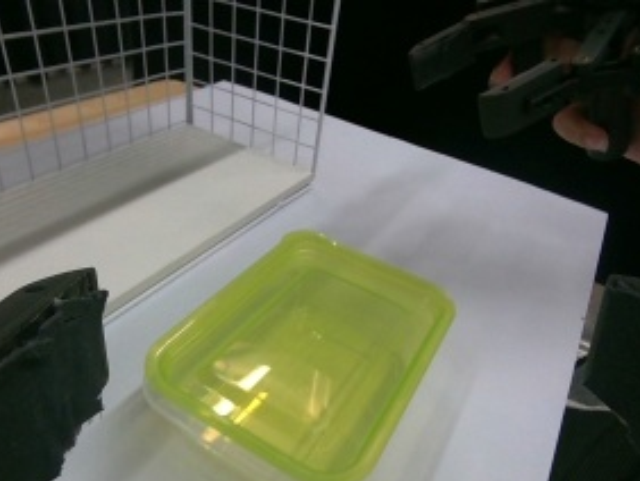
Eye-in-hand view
How wide must the gripper open to fit around the yellow-green container?
Answer: About 11 cm across.
